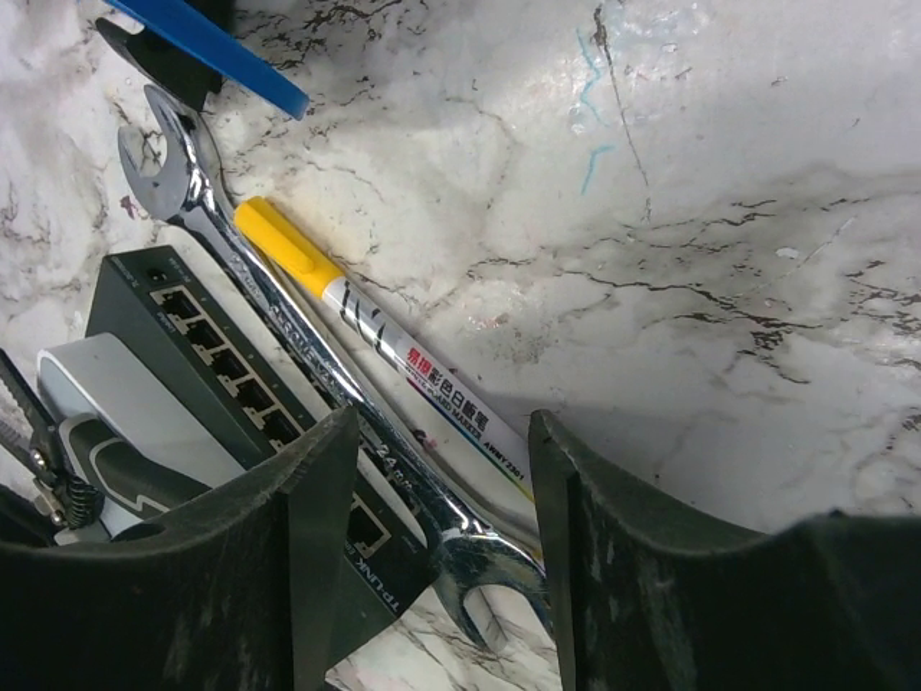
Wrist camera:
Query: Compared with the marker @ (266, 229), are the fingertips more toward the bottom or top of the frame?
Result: Bottom
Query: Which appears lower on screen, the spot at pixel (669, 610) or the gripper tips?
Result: The spot at pixel (669, 610)
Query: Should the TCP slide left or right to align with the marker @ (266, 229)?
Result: Left
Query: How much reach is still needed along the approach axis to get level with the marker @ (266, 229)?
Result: 2.3 inches
